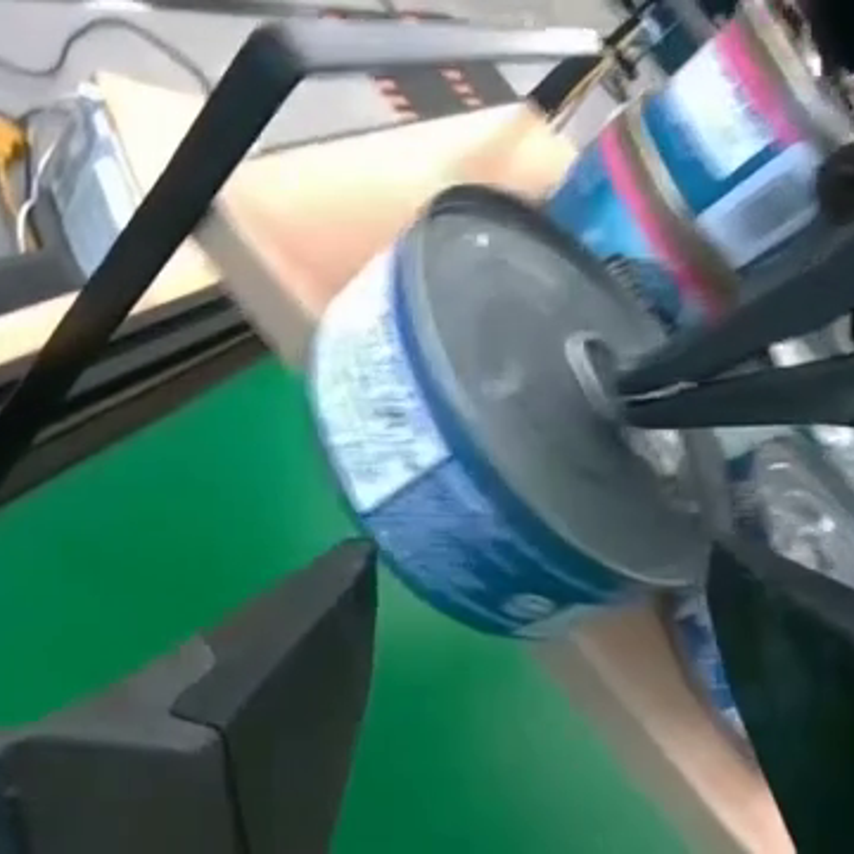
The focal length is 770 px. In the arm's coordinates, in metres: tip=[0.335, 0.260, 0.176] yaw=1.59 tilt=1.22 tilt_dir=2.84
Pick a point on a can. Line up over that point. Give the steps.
Can: at (470, 451)
Where the gripper would land: (91, 841)
Gap right in the image: about -0.012 m (as if seen from straight overhead; perspective puts the point's pixel right of the landing spot)
Gap up in the image: about 0.018 m
Image right, in the arm's axes = (cos(yaw), sin(yaw)) = (cos(1.59), sin(1.59)) = (-0.019, 1.000)
Image up, in the arm's axes = (-sin(yaw), cos(yaw)) = (-1.000, -0.019)
Move = gap right * image right + gap up * image up = -0.012 * (-0.019, 1.000) + 0.018 * (-1.000, -0.019) = (-0.018, -0.012) m
New position = tip + move = (0.335, 0.260) + (-0.018, -0.012) = (0.317, 0.248) m
Distance to move = sqrt((-0.018)^2 + (-0.012)^2) = 0.022 m
Lined up to begin with (within 0.02 m)? 0.022 >= 0.02, so no
